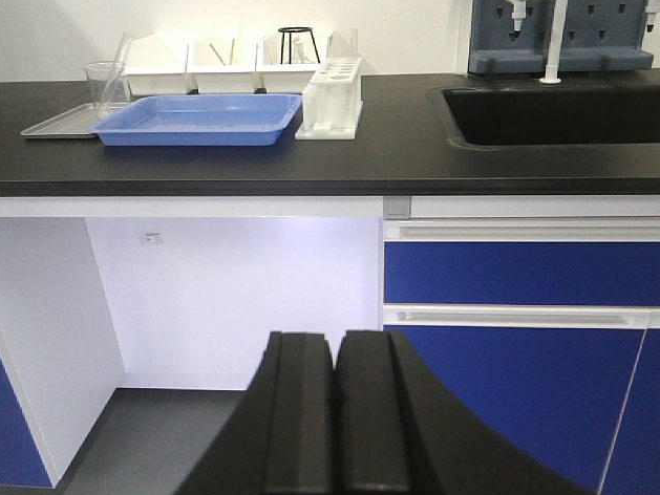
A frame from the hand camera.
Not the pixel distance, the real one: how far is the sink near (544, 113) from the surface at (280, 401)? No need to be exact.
118 centimetres

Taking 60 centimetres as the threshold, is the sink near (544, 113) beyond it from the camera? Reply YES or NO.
YES

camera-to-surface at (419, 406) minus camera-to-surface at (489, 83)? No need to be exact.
-107 centimetres

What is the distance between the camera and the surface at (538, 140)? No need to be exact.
115 centimetres

